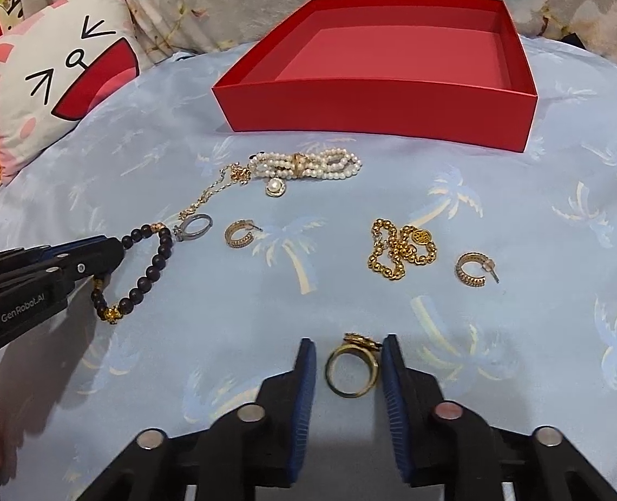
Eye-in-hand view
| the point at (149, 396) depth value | 12.8 cm |
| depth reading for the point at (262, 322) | 14.4 cm |
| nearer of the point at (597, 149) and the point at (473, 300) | the point at (473, 300) |
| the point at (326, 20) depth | 37.1 cm |
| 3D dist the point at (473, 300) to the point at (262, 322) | 9.3 cm |
